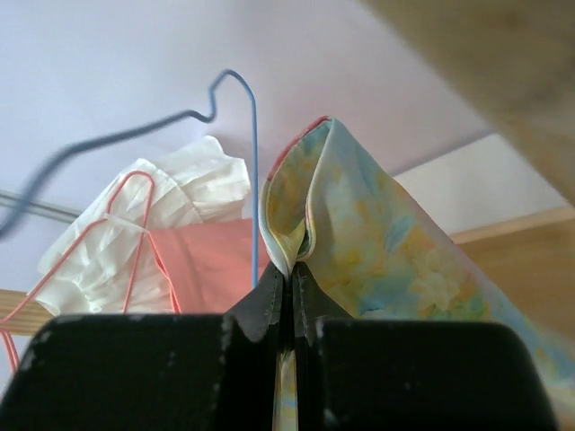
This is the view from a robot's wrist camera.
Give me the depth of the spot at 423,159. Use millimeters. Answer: ~591 mm
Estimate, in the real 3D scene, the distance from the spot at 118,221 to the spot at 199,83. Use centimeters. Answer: ~20.2 cm
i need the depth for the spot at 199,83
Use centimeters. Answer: ~45.4 cm
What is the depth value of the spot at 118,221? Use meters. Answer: ~0.424 m
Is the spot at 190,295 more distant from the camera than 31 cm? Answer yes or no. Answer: Yes
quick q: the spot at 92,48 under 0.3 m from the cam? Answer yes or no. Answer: No
